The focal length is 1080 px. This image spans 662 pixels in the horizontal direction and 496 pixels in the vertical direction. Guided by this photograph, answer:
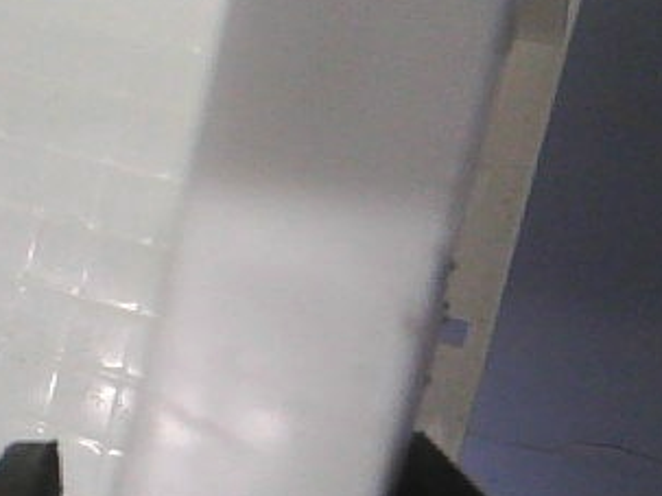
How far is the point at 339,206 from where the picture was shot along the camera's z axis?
3.01 inches

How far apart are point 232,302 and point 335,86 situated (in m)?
0.017

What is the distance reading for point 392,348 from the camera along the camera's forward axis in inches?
3.01

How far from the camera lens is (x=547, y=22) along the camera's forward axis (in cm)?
24.5

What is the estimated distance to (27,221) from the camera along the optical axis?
11.59 inches

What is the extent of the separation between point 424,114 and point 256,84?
0.012 meters

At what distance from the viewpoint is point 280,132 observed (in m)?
0.076

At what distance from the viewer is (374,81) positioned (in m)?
0.076

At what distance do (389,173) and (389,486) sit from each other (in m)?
0.031

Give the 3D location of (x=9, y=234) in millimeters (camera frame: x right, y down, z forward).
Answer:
(-89, -4, 296)

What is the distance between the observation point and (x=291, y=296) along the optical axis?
7.7 cm

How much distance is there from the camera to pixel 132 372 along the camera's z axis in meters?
0.282

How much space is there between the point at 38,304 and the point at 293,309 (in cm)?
22.8

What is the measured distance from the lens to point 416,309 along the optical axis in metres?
0.076

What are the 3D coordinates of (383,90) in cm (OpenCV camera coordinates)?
(0.4, -1.1, 7.6)

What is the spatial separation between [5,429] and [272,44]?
0.243m

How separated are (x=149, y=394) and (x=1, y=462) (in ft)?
0.116

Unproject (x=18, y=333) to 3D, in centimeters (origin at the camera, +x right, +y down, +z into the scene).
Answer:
(-8.5, 2.4, 29.1)
